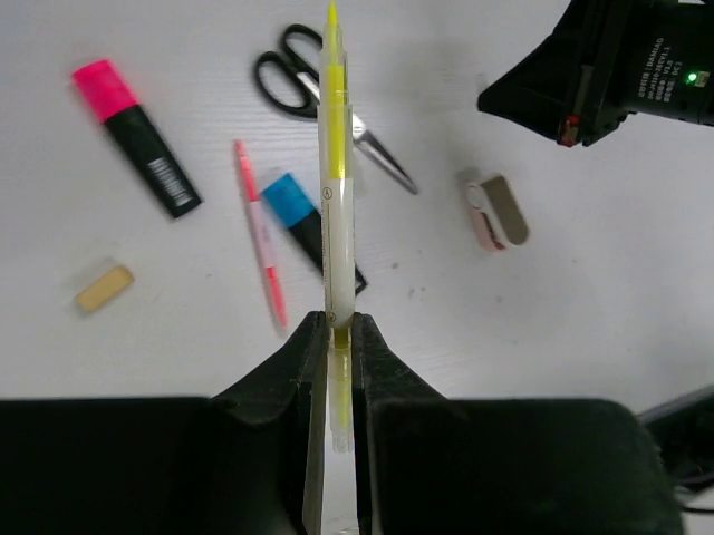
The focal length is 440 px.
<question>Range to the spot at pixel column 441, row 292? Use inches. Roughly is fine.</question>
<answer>15 inches.</answer>
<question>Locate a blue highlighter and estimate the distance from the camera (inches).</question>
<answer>column 292, row 206, 12 inches</answer>
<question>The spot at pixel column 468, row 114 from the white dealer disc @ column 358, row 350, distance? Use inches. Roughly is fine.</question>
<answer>The camera can't see the white dealer disc from here.</answer>
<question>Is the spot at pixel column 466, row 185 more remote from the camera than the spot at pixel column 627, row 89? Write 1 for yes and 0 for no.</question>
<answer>1</answer>
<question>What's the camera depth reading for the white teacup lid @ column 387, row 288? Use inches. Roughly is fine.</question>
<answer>The camera can't see the white teacup lid from here.</answer>
